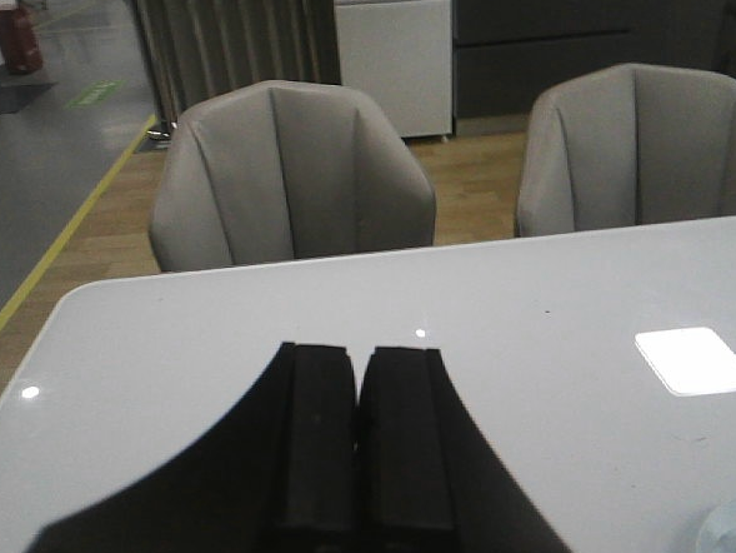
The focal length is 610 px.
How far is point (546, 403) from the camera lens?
614mm

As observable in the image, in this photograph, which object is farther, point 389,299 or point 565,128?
point 565,128

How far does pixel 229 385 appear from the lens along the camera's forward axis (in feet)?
2.19

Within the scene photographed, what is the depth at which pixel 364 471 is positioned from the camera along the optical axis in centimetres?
8.8

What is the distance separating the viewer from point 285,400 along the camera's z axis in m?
0.10

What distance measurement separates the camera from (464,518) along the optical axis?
2.90 inches

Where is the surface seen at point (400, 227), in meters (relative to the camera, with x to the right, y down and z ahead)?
(0.058, -0.088, 1.086)

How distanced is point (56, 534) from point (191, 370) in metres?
0.66

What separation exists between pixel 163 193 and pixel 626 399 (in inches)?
29.88

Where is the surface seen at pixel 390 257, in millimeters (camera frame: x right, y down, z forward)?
(32, -28, 875)

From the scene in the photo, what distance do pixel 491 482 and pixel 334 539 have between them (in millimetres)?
22

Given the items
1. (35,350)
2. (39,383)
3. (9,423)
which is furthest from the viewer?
(35,350)

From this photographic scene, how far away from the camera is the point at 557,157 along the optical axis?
1017 millimetres

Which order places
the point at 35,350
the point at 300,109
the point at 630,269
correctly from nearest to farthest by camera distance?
the point at 35,350 → the point at 630,269 → the point at 300,109

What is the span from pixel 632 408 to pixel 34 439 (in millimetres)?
586

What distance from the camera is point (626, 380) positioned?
0.63 metres

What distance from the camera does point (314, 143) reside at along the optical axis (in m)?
1.10

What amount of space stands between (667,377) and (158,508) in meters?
0.66

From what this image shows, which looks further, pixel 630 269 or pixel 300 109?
pixel 300 109

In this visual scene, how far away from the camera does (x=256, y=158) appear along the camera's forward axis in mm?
1099

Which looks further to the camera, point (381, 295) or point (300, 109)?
point (300, 109)

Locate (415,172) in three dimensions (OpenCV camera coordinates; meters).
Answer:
(0.083, -0.182, 1.061)

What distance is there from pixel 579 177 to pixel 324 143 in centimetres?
44.7
